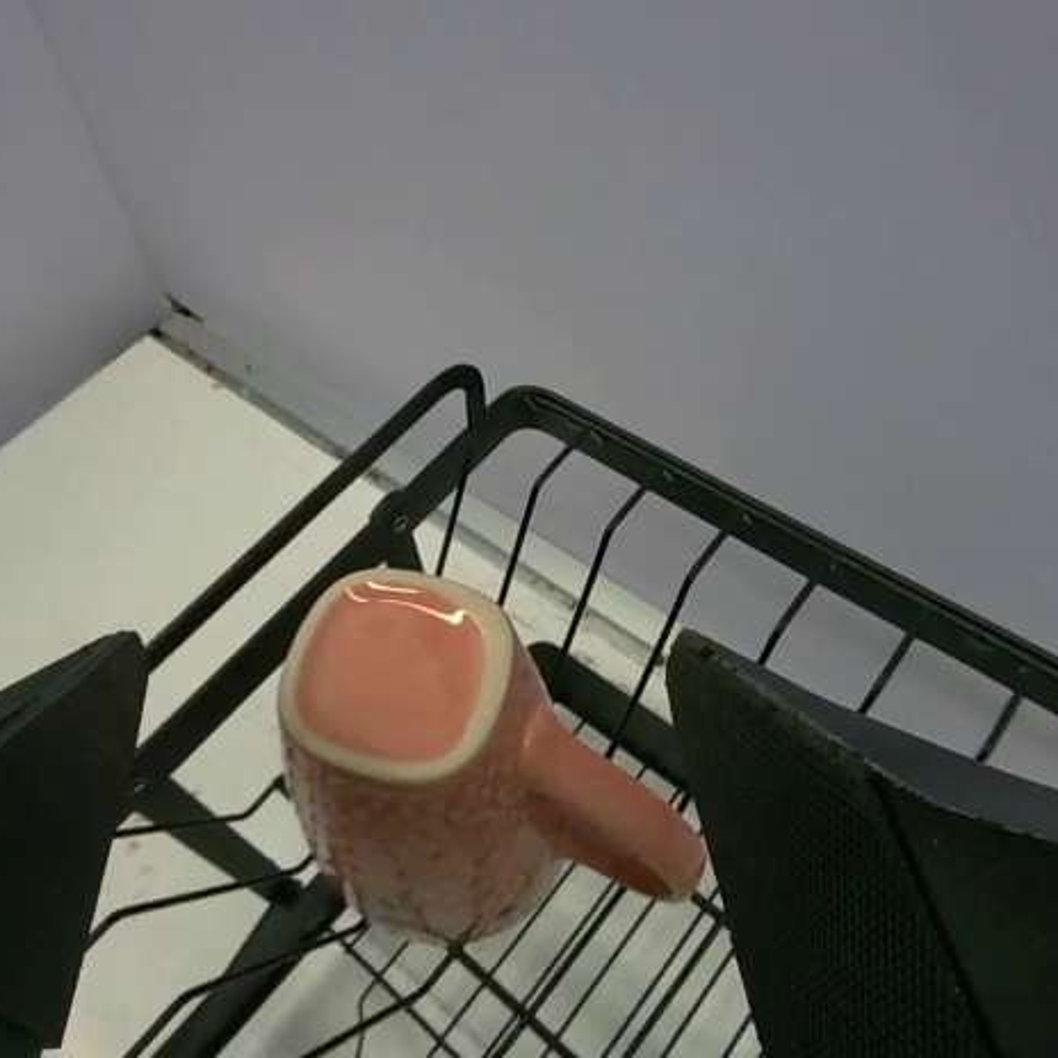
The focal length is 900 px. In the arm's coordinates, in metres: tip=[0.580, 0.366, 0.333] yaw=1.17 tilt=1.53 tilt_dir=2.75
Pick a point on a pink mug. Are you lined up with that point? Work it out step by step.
Pink mug: pixel (425, 760)
Spot straight below the gripper: (416, 688)
Offset right in the image ≈ 0.001 m
Offset up in the image ≈ -0.013 m
Image right, in the arm's axes = (cos(yaw), sin(yaw)) = (cos(1.17), sin(1.17)) = (0.390, 0.921)
Image up, in the arm's axes = (-sin(yaw), cos(yaw)) = (-0.921, 0.390)
Move = offset right * image right + offset up * image up = 0.001 * (0.390, 0.921) + (-0.013) * (-0.921, 0.390) = (0.012, -0.004) m
Target = tip + move = (0.580, 0.366) + (0.012, -0.004) = (0.592, 0.362) m
Distance to move = sqrt(0.012^2 + (-0.004)^2) = 0.013 m
Lined up (within 0.02 m)? 0.013 < 0.02, so yes
